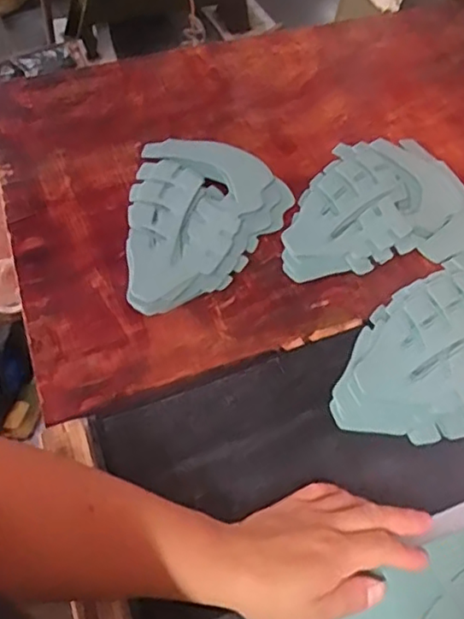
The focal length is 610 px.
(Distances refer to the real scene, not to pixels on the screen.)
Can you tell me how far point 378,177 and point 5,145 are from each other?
39.9 centimetres

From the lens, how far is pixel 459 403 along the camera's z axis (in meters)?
0.516

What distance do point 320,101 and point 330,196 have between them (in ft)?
0.525

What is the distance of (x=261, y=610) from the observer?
0.406 metres

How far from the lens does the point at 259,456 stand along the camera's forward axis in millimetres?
498

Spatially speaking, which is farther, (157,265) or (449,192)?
(449,192)

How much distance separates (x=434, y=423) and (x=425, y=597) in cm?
12.7

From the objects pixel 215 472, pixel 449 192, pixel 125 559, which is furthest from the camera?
pixel 449 192

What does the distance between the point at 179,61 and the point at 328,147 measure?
0.218 meters

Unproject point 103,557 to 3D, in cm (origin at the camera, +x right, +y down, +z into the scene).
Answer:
(-7.2, 13.5, 36.5)

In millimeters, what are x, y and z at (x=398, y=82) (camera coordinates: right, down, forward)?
(209, -284, 729)

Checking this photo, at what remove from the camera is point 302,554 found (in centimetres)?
40.9

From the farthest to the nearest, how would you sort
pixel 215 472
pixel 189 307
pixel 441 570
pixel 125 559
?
pixel 189 307
pixel 215 472
pixel 441 570
pixel 125 559

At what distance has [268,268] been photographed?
1.919ft

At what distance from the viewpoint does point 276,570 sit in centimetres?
40.3

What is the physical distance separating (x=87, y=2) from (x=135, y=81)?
1366 mm

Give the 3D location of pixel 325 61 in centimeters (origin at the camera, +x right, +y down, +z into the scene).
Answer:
(12.0, -31.5, 73.6)

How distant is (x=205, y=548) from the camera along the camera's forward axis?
0.401 m

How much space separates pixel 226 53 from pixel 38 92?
233 millimetres

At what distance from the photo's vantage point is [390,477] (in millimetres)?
501

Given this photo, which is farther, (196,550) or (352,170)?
(352,170)

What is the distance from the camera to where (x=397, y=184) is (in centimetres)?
62.3
